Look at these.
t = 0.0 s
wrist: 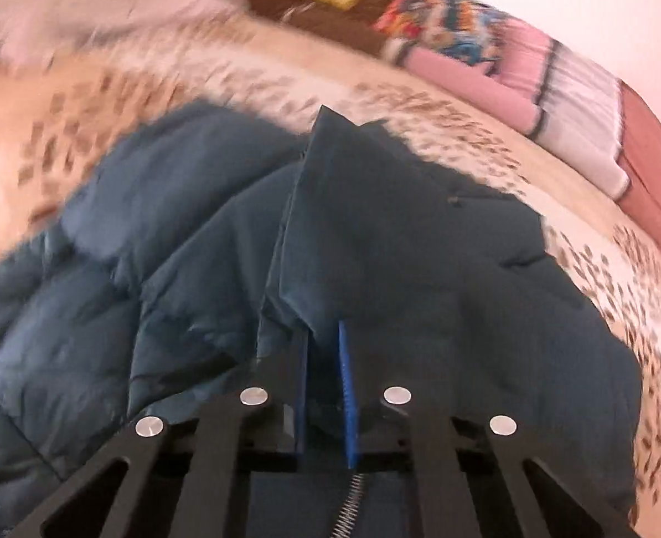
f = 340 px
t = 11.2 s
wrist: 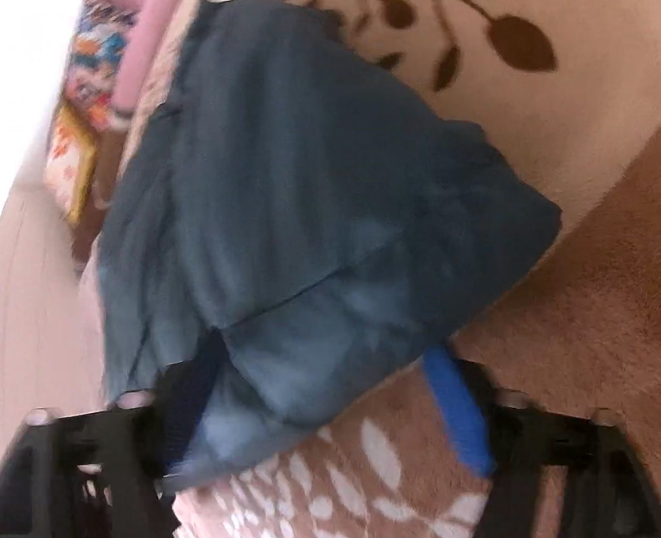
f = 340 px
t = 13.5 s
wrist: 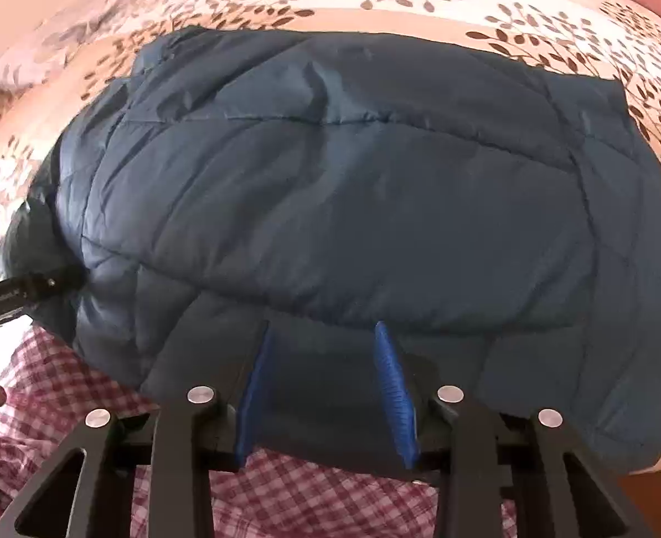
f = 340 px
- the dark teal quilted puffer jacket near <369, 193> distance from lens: 0.186 m.
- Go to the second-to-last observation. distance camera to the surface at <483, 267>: 0.094 m.
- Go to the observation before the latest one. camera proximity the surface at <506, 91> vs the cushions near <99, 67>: The surface at <506, 91>.
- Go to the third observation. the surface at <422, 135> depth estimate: 0.184 m.
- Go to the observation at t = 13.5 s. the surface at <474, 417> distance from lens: 0.068 m.
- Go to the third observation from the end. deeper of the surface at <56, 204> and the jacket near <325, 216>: The surface at <56, 204>.
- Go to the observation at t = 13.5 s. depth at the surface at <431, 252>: 0.175 m.
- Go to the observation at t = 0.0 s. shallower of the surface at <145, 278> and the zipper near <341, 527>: The zipper near <341, 527>.
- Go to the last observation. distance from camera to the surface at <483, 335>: 0.164 m.
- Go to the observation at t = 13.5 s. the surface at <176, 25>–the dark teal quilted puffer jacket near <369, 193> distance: 0.497 m.
